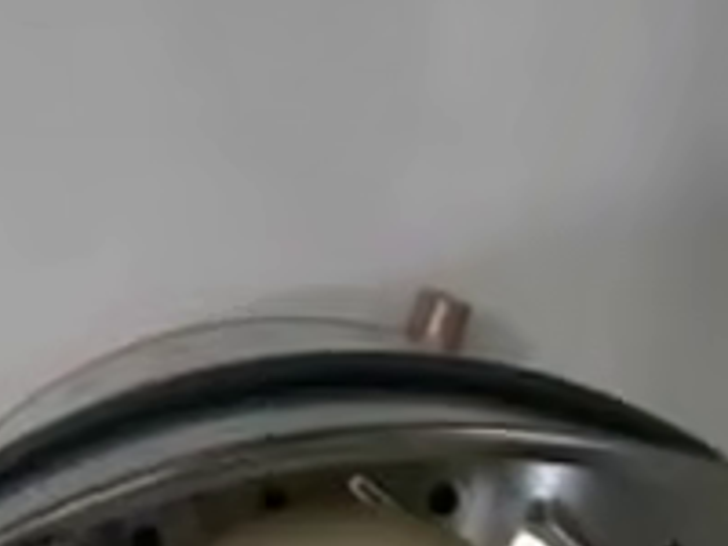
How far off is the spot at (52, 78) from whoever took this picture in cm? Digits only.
37.5

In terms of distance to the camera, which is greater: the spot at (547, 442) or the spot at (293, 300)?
spot at (293, 300)

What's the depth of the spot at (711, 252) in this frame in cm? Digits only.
41.9

